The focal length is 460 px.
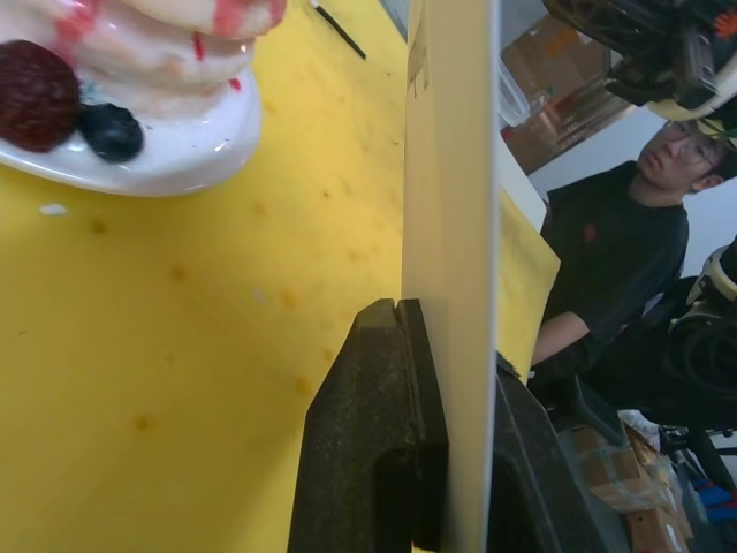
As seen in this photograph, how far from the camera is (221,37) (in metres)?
0.119

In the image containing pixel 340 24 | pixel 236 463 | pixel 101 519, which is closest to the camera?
pixel 101 519

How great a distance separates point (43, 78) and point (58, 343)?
57 mm

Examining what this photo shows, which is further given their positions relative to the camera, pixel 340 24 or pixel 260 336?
pixel 340 24

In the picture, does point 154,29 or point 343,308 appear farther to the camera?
point 343,308

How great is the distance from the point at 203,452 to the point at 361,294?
0.312 feet

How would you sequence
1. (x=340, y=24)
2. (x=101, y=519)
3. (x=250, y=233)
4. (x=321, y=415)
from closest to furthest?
(x=321, y=415) < (x=101, y=519) < (x=250, y=233) < (x=340, y=24)

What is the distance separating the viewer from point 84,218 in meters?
0.120

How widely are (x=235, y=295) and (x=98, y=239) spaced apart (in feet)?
0.131

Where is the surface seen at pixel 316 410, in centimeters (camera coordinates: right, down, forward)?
(-0.7, 2.0, 6.4)

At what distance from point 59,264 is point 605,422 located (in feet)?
3.421

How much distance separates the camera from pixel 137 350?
0.363 ft

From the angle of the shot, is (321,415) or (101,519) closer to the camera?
(321,415)

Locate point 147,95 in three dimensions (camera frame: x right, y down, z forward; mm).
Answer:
(-58, -47, 120)

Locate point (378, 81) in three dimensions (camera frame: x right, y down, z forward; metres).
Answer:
(0.007, -0.137, 0.328)

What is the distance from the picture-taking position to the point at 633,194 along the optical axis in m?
0.923

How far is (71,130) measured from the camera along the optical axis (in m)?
0.105

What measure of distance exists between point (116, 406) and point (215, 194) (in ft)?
0.259

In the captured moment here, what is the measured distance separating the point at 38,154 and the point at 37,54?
2.1cm

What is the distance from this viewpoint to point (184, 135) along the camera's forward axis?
0.434 feet

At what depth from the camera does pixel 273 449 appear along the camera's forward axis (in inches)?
4.86

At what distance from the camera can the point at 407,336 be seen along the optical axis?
0.072m

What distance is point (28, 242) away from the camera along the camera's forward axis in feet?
0.349
